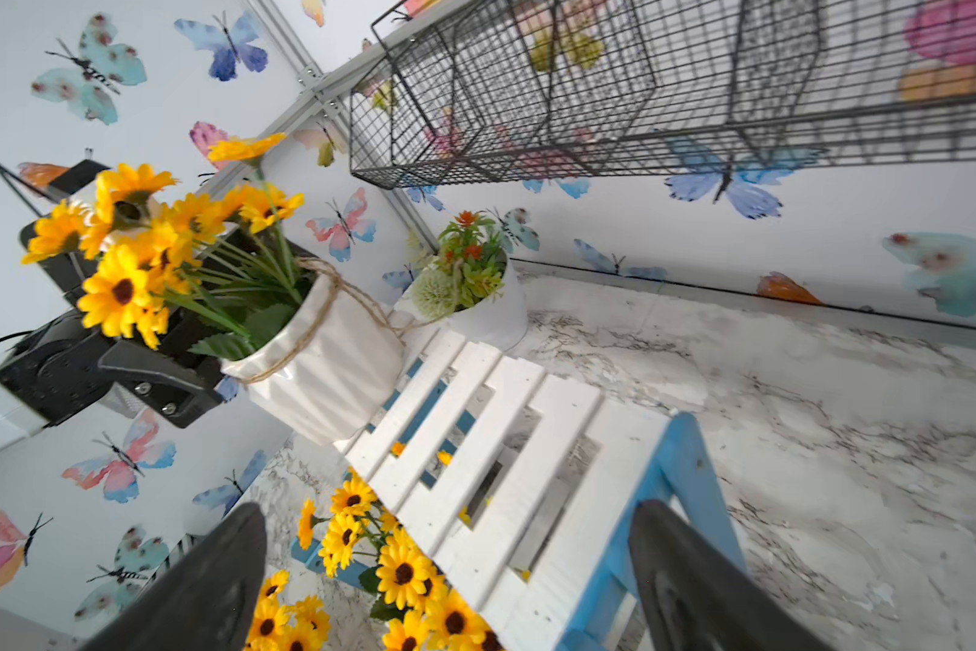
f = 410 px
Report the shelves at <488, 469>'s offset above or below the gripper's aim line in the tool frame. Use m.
down: 0.08 meters

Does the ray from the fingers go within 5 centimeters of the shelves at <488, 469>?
no

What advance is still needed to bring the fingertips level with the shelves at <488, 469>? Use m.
approx. 0.08 meters

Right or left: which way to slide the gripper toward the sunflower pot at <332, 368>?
left

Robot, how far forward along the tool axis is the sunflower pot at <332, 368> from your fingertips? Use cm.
approx. 13 centimeters

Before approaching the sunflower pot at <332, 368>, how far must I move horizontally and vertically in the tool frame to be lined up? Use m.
left: 0.06 meters, down: 0.06 meters

